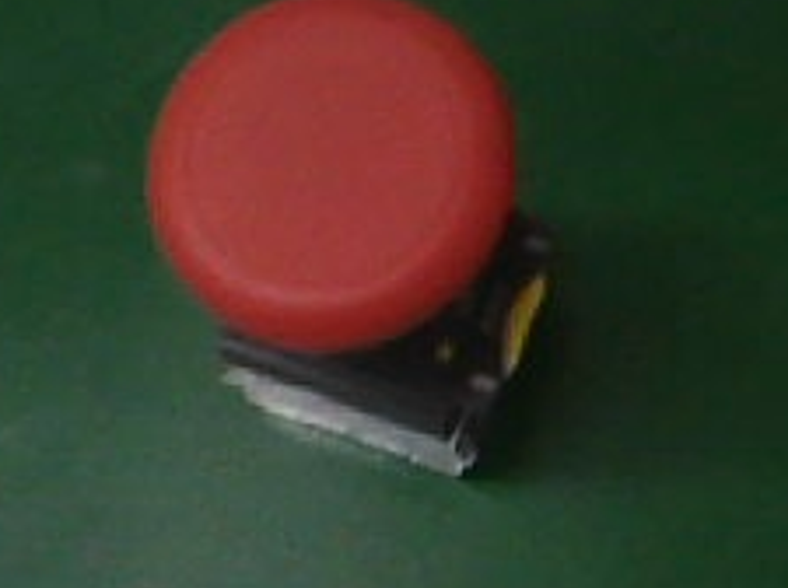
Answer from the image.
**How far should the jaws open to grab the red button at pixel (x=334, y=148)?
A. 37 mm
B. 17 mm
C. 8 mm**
A

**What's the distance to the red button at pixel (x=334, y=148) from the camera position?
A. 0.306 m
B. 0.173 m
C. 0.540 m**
B

